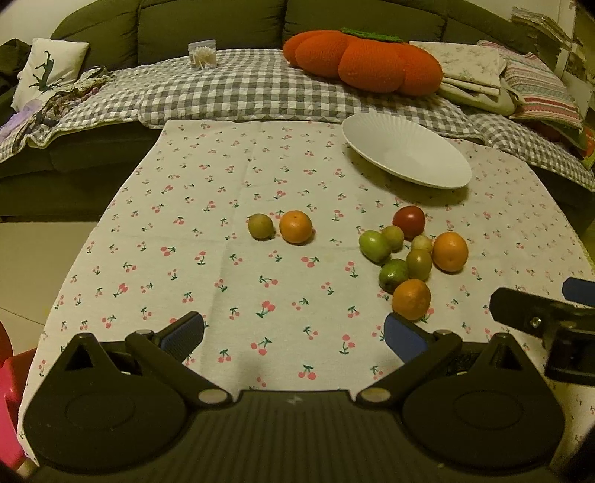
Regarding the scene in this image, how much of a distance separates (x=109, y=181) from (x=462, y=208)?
769mm

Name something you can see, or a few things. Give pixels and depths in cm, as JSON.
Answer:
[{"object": "small green fruit", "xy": [260, 226], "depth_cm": 28.8}, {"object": "cherry-print tablecloth", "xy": [223, 268], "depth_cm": 27.0}]

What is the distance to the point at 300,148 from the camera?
42.2 cm

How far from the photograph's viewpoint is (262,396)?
6.0 cm

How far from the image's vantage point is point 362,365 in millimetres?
211

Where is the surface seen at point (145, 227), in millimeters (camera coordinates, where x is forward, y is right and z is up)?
(301, -179, 26)

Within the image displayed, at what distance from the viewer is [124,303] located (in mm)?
235

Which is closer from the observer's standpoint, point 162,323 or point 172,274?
point 162,323

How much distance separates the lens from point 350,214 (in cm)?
32.5

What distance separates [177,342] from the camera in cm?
10.8

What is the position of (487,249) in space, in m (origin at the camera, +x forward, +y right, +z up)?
(0.296, 0.251, 0.000)

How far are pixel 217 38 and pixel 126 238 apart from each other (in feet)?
2.89

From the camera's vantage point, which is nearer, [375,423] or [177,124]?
[375,423]

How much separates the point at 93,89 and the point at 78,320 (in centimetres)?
82.8

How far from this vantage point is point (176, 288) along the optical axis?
251 mm

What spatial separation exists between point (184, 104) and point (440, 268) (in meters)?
0.52

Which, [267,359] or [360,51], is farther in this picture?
[360,51]

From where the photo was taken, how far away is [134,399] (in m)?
0.05
